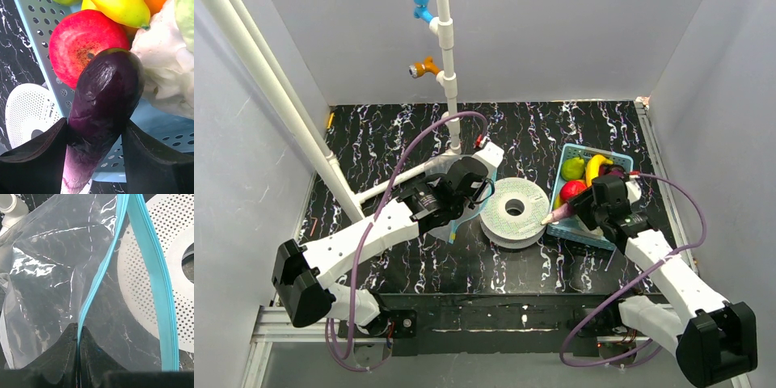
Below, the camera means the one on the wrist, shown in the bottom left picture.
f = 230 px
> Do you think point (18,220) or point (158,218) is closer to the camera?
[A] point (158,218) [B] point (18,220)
[A]
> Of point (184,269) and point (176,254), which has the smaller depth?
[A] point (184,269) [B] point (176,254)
[B]
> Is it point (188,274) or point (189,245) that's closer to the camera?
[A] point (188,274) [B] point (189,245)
[B]
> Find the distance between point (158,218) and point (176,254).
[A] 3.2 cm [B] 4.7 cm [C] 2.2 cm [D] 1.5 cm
[B]
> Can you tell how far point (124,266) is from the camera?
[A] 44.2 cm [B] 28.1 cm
[B]
